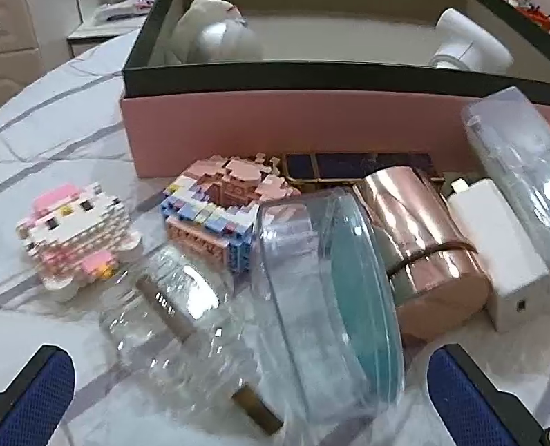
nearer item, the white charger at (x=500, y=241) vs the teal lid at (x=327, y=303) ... the teal lid
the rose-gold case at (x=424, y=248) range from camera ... 13.4 centimeters
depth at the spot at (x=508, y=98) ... 16.8 centimeters
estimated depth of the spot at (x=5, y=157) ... 21.4 centimeters
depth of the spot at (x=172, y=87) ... 17.7 centimeters
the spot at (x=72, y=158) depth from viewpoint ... 21.4 centimeters
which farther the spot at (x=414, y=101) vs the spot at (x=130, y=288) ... the spot at (x=414, y=101)
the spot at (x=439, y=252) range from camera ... 13.4 centimeters
